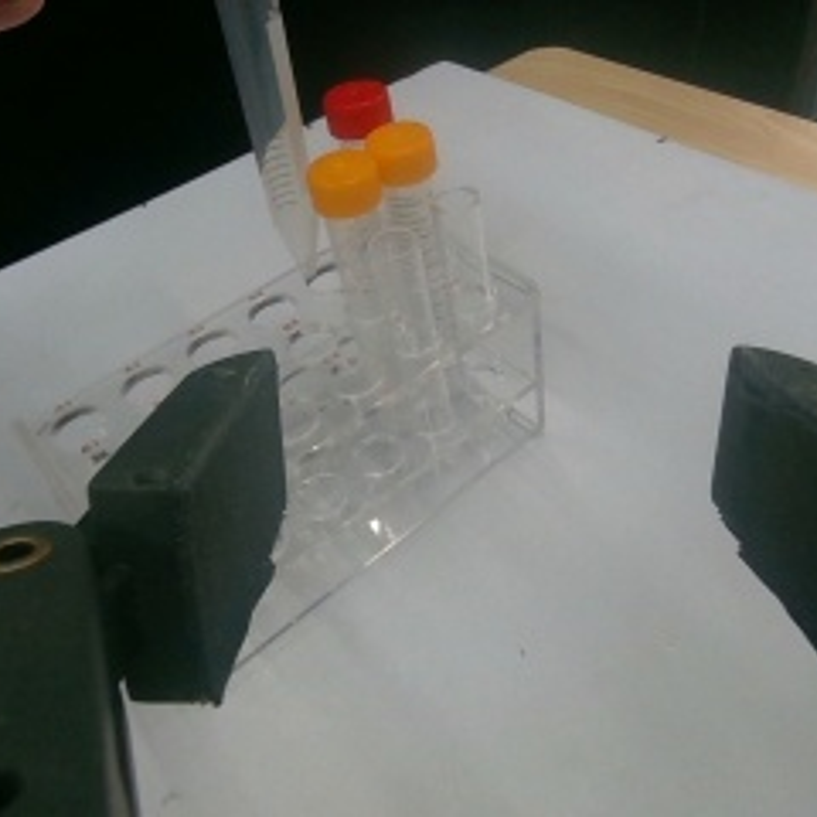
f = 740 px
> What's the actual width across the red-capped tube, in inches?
Roughly 0.8 in.
